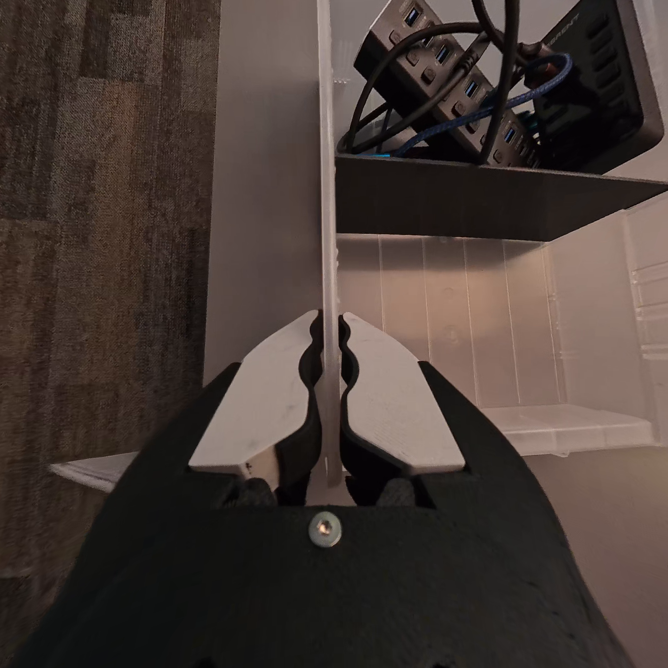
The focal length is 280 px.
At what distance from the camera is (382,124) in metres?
0.216

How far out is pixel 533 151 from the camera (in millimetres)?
199

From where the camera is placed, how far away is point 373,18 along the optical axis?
23.6 centimetres

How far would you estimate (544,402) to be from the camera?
8.51 inches

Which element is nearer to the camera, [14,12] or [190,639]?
[190,639]

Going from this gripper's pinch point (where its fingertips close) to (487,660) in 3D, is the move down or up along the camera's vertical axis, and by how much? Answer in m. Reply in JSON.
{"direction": "down", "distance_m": 0.052}

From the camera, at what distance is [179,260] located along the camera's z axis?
90.7cm

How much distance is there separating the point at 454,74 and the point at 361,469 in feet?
0.703

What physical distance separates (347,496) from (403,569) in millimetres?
162

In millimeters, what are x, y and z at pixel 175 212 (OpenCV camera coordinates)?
(-523, -401, 923)

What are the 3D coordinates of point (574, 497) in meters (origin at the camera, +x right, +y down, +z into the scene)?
(0.181, 0.123, 0.211)

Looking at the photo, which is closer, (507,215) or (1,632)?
(507,215)

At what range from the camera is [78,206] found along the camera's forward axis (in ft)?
2.908

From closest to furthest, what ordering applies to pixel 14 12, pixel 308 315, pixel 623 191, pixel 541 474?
pixel 308 315
pixel 623 191
pixel 541 474
pixel 14 12

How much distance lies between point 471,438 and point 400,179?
0.450 ft

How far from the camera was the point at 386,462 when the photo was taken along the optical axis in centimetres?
6.5

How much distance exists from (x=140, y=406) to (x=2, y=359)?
1.333 ft

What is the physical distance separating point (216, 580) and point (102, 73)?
4.895 ft

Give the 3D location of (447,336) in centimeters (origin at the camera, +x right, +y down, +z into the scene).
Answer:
(8.6, 0.2, 21.2)

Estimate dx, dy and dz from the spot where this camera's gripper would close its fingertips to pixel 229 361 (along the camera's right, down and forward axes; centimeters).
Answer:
(-7.0, 2.8, 4.5)

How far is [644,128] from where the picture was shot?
15.5 centimetres

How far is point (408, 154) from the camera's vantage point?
0.195 m

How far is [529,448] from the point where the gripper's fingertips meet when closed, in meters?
0.141

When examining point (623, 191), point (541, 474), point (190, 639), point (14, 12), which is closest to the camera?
point (190, 639)

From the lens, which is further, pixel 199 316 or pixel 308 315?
pixel 199 316

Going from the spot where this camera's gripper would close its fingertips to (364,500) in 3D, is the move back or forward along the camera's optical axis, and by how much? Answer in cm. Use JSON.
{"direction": "forward", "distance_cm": 3.9}

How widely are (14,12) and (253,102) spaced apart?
1.521m
